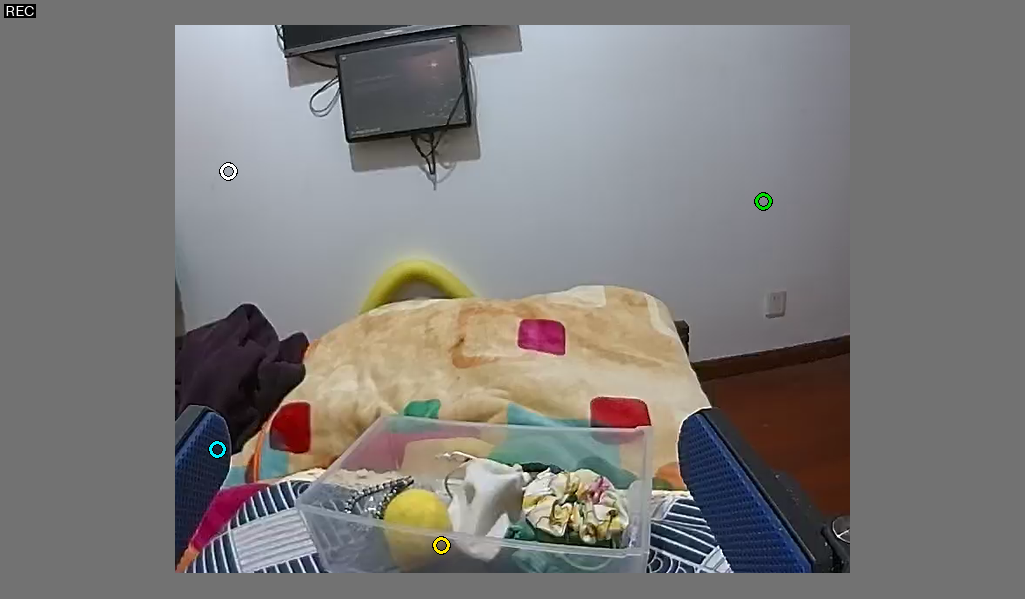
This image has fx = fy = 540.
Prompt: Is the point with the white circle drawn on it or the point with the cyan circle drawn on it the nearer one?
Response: the point with the cyan circle drawn on it

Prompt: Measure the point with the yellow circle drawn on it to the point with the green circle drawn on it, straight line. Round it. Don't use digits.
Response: one hundred seventy-five centimetres

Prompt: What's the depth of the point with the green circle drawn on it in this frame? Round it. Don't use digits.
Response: one hundred seventy-two centimetres

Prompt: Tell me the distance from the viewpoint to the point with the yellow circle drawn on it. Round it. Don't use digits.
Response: thirty-three centimetres

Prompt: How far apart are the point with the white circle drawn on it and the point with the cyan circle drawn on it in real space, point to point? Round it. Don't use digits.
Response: one hundred eighty-four centimetres

